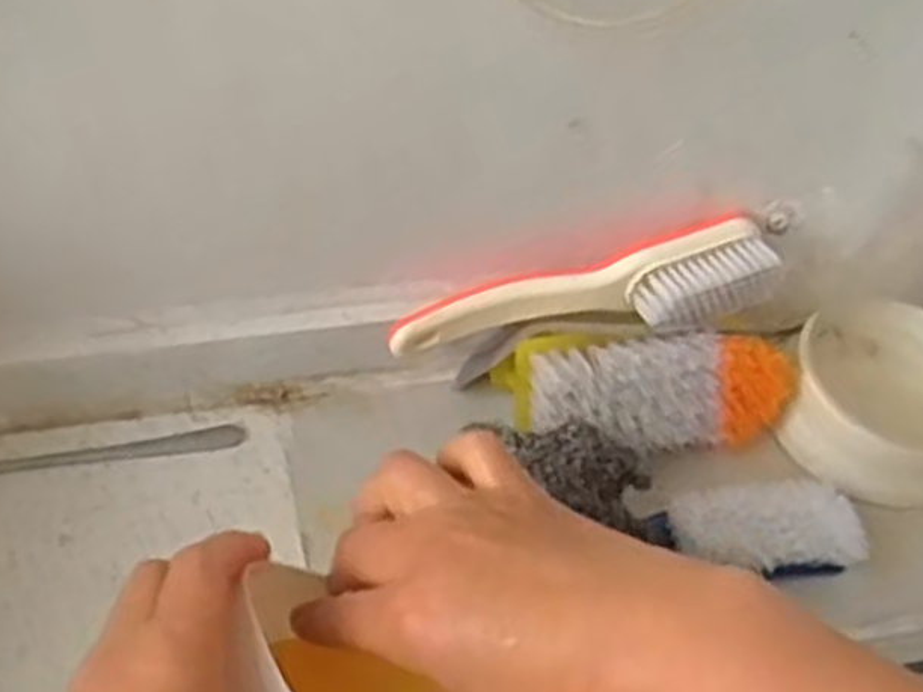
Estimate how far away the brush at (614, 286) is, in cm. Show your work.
Opposite edges: (392, 354), (773, 248)
Actual size across the line of sight ~ 19.3 cm
Apparent size = sqrt((773 - 392)**2 + (354 - 248)**2) = 395 px
Focal length ~ 1210 px
Depth = focal length * actual size / apparent size = 1210 * 19.3 / 395 = 59.1 cm
